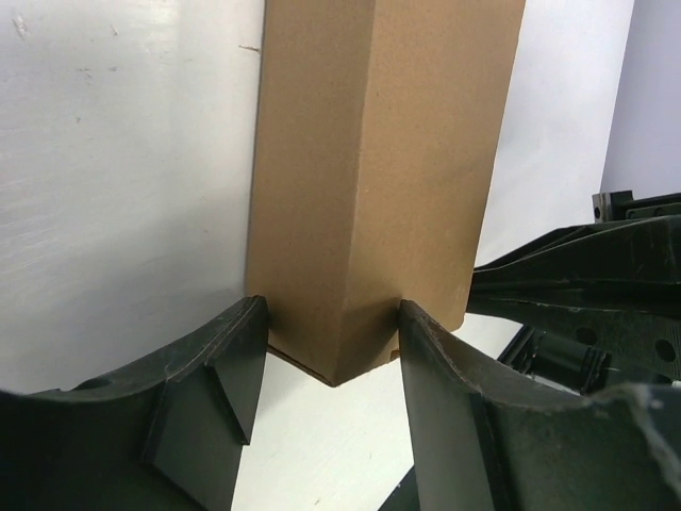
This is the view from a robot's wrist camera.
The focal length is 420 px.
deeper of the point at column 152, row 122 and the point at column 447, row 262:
the point at column 447, row 262
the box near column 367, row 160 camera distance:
12 cm
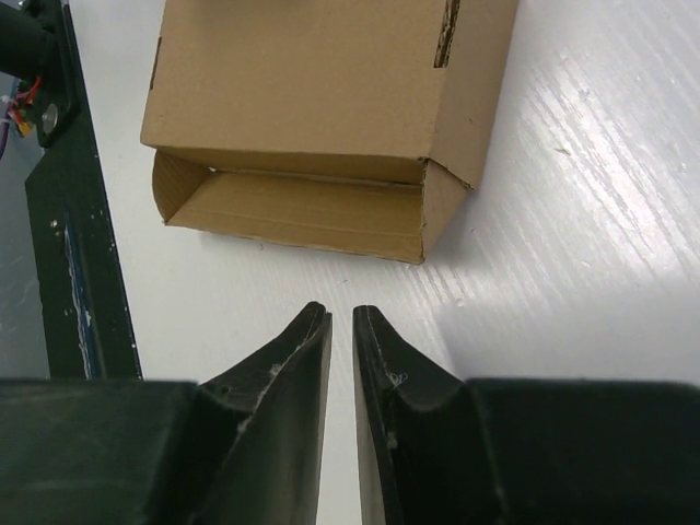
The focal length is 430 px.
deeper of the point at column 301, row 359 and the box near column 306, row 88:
the box near column 306, row 88
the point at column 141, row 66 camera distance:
35 cm
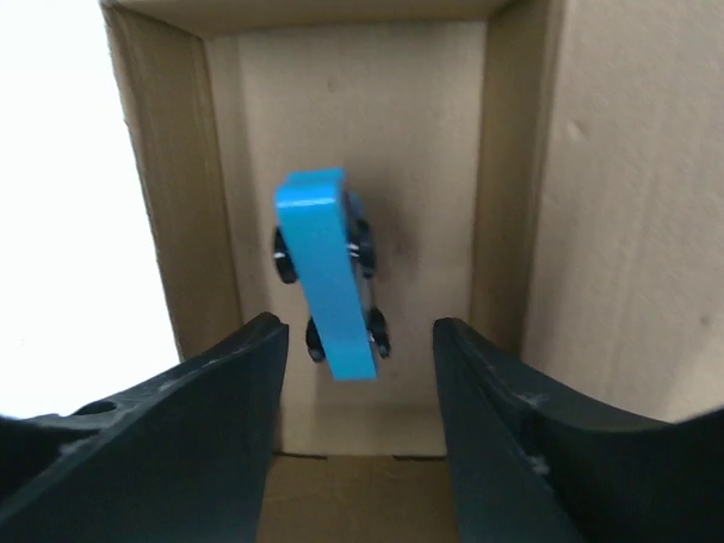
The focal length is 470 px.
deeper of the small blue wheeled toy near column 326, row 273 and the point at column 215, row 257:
the point at column 215, row 257
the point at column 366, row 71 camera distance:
15 cm
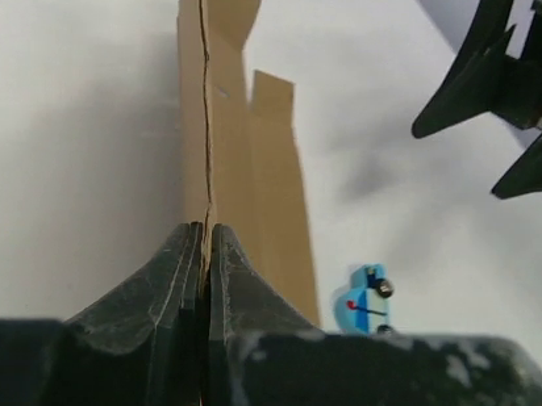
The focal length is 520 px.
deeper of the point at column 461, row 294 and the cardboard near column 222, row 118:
the point at column 461, row 294
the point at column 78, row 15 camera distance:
39 cm
